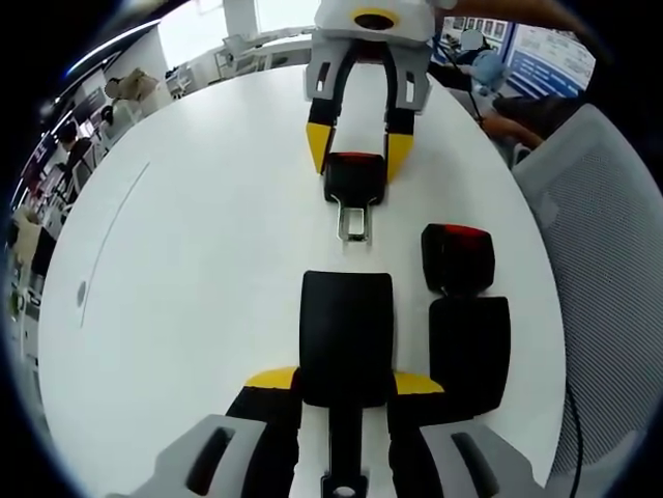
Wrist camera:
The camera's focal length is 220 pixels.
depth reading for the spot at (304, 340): 4 in
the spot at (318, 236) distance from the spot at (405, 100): 5 in
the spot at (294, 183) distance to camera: 8 in
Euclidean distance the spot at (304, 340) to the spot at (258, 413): 2 in
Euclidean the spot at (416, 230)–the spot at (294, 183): 5 in
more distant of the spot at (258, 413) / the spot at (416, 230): The spot at (416, 230)
